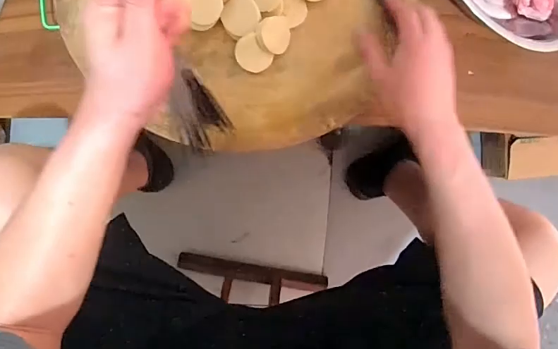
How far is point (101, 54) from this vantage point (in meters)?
0.247

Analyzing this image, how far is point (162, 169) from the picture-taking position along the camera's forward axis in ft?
2.642

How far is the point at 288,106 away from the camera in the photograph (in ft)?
1.640

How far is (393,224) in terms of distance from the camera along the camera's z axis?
0.948m

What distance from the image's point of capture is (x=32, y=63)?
54.6cm

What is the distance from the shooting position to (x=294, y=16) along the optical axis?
1.579ft

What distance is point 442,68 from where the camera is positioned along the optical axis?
0.396m

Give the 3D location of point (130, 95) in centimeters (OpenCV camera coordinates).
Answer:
(-9.5, -5.2, 26.8)

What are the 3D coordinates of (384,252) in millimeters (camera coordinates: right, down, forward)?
(247, 170, 953)

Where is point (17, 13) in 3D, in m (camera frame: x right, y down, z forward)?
(-0.374, -0.244, 0.526)

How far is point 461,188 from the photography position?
1.192 feet

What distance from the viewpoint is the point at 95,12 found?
0.795 ft
